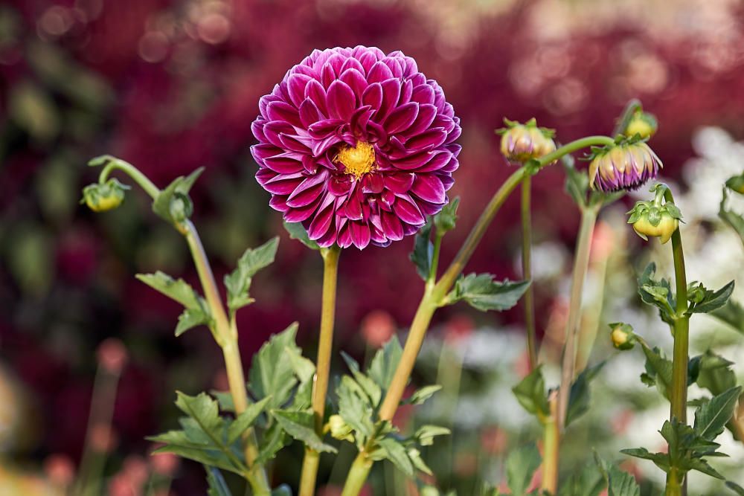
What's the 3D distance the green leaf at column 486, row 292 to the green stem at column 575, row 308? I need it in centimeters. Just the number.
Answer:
11.2
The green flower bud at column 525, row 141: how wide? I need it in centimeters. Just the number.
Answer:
2.8
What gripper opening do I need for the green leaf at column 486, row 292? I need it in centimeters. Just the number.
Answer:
1.9
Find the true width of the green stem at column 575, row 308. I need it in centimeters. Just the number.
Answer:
0.7
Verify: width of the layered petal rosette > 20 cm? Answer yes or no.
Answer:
No.
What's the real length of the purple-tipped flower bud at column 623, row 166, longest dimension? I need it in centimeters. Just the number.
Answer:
3.4
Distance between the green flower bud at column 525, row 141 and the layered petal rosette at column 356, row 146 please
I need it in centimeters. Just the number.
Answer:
11.6
